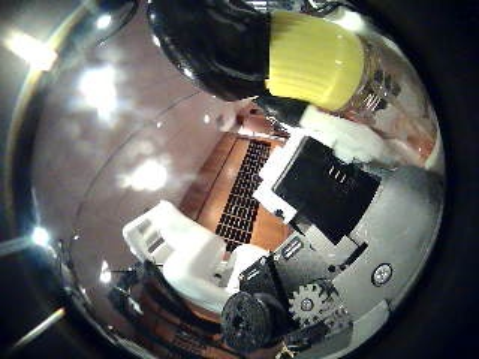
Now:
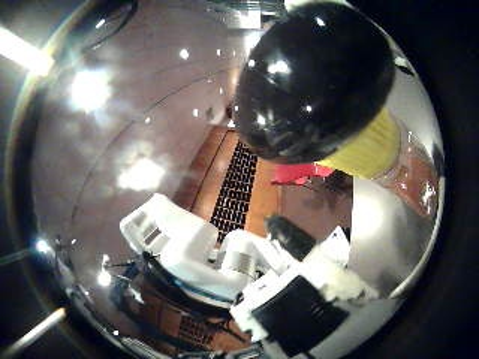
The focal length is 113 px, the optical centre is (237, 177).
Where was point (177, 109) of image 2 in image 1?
[188, 116]
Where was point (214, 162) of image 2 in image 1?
[223, 169]
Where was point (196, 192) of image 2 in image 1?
[204, 198]
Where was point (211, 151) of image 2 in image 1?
[221, 158]
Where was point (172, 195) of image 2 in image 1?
[179, 203]
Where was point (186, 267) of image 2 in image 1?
[189, 282]
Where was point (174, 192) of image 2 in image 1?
[181, 200]
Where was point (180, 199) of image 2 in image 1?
[187, 208]
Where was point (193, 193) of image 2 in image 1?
[201, 200]
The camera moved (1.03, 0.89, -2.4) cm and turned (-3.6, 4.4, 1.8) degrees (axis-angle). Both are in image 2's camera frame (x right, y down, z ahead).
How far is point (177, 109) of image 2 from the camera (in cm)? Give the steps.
Match in image 1: (188, 116)
Lens distortion: too large to triangulate
Depth: about 231.4 cm
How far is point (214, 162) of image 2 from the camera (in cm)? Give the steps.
Match in image 1: (223, 169)
Lens distortion: small
Corrected for the turn = (223, 169) rotated by (3.6, -4.4, -1.8) degrees = (214, 162)
Shift in x = 214 - 214 = 0 px, too small to triangulate
Depth: about 358.6 cm
